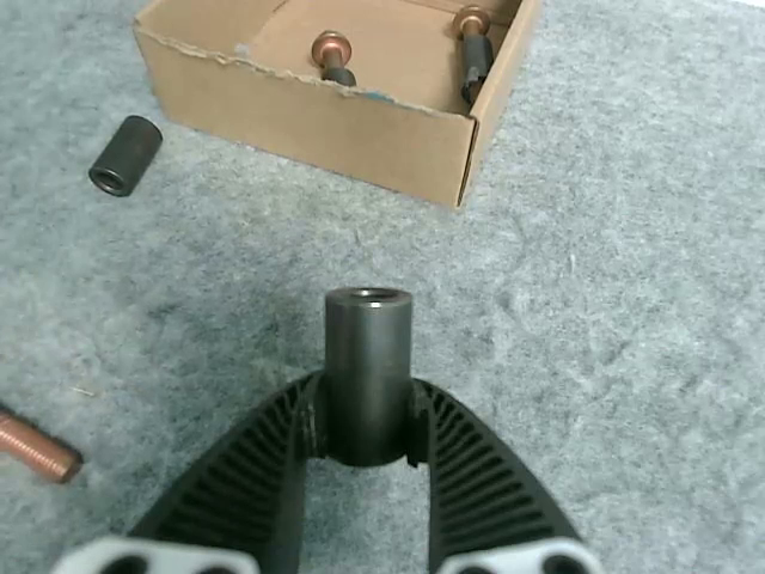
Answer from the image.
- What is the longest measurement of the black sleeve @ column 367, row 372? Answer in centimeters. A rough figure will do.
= 4
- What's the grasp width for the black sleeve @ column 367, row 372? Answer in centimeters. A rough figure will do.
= 2
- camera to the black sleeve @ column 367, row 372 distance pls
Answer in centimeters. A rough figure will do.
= 11
